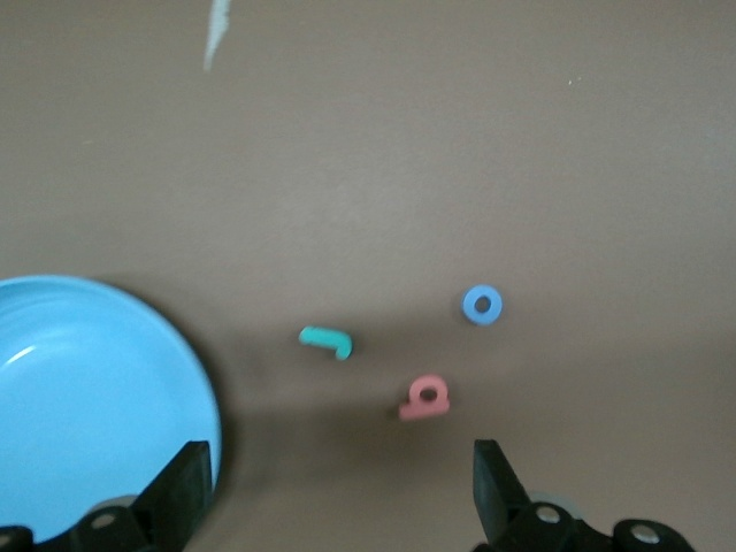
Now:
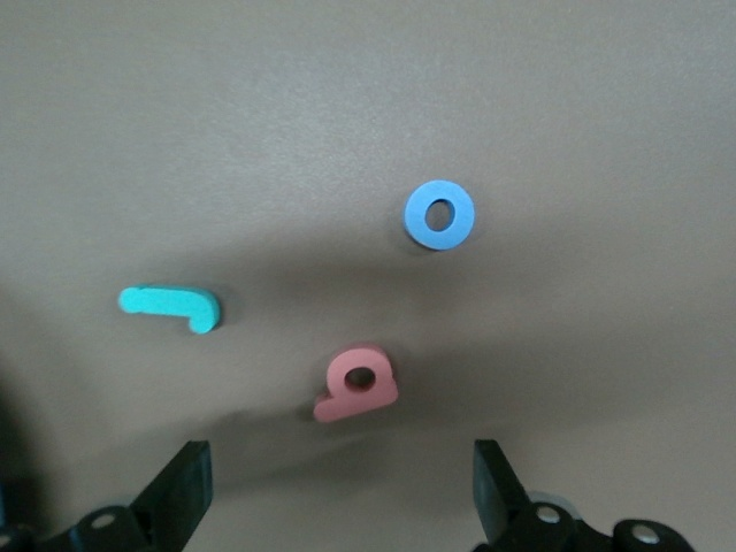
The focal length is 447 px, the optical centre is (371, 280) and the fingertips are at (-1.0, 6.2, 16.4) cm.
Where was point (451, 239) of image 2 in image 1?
[488, 319]
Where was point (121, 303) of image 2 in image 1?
[303, 336]
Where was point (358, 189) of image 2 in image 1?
[436, 286]
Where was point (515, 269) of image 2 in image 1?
[524, 339]
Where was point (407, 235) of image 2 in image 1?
[463, 314]
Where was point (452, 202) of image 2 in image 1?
[490, 298]
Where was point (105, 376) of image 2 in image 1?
[281, 379]
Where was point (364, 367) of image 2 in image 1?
[431, 388]
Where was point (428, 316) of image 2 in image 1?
[471, 361]
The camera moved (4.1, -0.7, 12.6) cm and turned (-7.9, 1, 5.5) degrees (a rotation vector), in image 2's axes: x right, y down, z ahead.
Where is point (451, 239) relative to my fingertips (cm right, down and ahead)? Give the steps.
Same point in image 1: (488, 319)
Lens distortion: small
Corrected for the turn = (488, 319) rotated by (7.9, -1, -5.5) degrees = (480, 246)
Shift in x = 480 - 451 = 29 px
Pixels from centre = 480 - 371 = 109 px
Depth = (focal length · move right - pixels from centre · move ahead) / shift = (447 · 4.1 - 109 · 12.6) / 29 = (1832.7 - 1373.4) / 29 = 459.3 / 29 = 15.8 cm
Right of the camera = (x - centre x) · depth / focal length = (451 - 371) · 15.8 / 447 = 2.8 cm
Down from the camera = (y - centre y) · depth / focal length = (239 - 280) · 15.8 / 447 = -1.4 cm
From the fingertips = (right, down, depth) - fingertips = (2.8, -1.4, 15.8) - (-1.0, 6.2, 16.4) = (3.8, -7.6, -0.6) cm
If I closed now, would that point be between the fingertips? no
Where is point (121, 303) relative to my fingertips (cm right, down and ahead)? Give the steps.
Same point in image 1: (303, 336)
Lens distortion: small
Corrected for the turn = (303, 336) rotated by (7.9, -1, -5.5) degrees = (298, 281)
Shift in x = 298 - 121 = 177 px
Pixels from centre = 298 - 371 = -73 px
Depth = (focal length · move right - pixels from centre · move ahead) / shift = (447 · 4.1 - (-73) · 12.6) / 177 = (1832.7 - (-919.8)) / 177 = 2752.5 / 177 = 15.6 cm
Right of the camera = (x - centre x) · depth / focal length = (121 - 371) · 15.6 / 447 = -8.7 cm
Down from the camera = (y - centre y) · depth / focal length = (303 - 280) · 15.6 / 447 = 0.8 cm
From the fingertips = (right, down, depth) - fingertips = (-8.7, 0.8, 15.6) - (-1.0, 6.2, 16.4) = (-7.7, -5.4, -0.8) cm
If I closed now, would that point be between the fingertips? no
